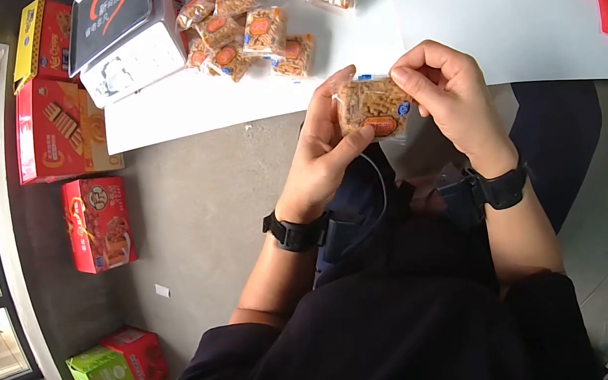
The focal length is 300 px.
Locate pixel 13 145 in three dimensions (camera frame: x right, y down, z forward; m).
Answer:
(-1.290, -0.172, 0.881)

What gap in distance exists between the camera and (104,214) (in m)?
1.16

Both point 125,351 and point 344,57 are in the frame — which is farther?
point 125,351

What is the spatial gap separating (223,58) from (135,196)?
1.08 m

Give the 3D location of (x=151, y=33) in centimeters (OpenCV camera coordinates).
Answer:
(-29.0, -30.3, 47.7)

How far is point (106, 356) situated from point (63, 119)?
113.3 cm

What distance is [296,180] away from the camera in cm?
30.2

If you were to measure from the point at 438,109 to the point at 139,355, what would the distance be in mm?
1598

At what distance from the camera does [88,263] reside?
3.628ft

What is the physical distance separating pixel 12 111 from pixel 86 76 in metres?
0.82

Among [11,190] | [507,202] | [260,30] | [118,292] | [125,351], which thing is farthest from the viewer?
[118,292]

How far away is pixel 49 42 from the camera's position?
86.5cm

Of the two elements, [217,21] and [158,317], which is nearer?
[217,21]

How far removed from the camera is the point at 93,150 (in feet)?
3.64

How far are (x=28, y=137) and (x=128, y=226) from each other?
661 millimetres

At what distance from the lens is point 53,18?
0.86m

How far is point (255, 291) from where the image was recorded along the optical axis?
36.4cm

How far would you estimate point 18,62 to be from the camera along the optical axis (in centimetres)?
78.1

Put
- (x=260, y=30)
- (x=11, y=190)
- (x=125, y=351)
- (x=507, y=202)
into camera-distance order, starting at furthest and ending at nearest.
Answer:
1. (x=125, y=351)
2. (x=11, y=190)
3. (x=260, y=30)
4. (x=507, y=202)

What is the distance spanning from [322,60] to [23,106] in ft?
4.09

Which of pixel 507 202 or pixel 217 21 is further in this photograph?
pixel 217 21

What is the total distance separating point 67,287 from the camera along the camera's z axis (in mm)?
1110

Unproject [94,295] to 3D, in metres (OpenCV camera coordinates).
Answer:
(-1.047, 0.576, 1.221)
